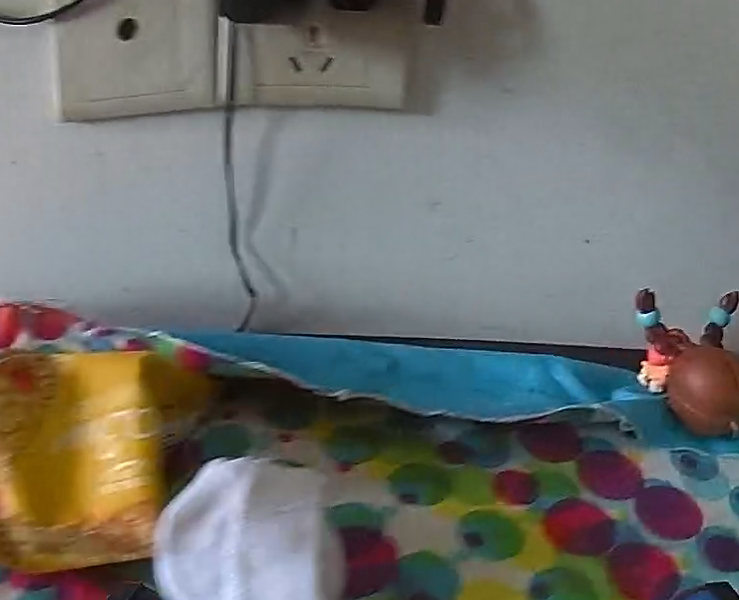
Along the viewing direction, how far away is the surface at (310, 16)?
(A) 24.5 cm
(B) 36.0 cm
A
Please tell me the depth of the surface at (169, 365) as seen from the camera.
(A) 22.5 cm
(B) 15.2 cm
A
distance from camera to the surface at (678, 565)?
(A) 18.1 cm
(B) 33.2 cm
A
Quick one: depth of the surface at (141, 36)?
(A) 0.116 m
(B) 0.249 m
B
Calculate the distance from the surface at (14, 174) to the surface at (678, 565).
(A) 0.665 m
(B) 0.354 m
B
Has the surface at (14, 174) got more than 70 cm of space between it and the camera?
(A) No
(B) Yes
A
